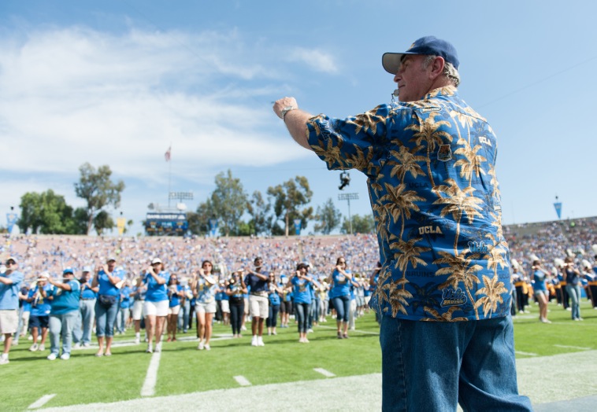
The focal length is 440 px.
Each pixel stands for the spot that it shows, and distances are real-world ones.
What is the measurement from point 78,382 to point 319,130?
6.41 m

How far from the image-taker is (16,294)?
9.30 m

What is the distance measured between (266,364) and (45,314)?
25.5 feet

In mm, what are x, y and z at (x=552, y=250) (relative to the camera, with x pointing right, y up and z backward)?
(27128, -4753, -47156)

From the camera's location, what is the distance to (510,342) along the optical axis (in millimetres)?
1881

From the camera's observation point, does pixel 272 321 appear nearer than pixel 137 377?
No

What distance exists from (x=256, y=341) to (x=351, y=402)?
6.50 metres

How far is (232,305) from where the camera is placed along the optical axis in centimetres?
1312

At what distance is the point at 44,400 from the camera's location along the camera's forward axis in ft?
17.4

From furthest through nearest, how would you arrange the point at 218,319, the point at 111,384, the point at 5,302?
the point at 218,319, the point at 5,302, the point at 111,384

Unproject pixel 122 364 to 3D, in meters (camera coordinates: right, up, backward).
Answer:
(-3.29, -2.96, -8.24)

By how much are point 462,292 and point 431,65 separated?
1.05 m

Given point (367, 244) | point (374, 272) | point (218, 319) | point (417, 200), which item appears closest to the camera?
point (417, 200)

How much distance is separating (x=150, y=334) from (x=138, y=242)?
51.8 meters

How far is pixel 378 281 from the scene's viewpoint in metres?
1.91

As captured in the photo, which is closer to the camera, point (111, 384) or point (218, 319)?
point (111, 384)

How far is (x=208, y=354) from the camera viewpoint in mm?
9359

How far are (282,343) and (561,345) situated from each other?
20.3 ft

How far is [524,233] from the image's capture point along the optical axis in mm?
55031

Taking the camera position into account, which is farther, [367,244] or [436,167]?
[367,244]

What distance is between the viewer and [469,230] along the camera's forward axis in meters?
1.73

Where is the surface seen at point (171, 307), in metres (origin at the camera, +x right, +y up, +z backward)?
(-3.83, -3.07, -13.30)

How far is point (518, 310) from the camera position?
753 inches
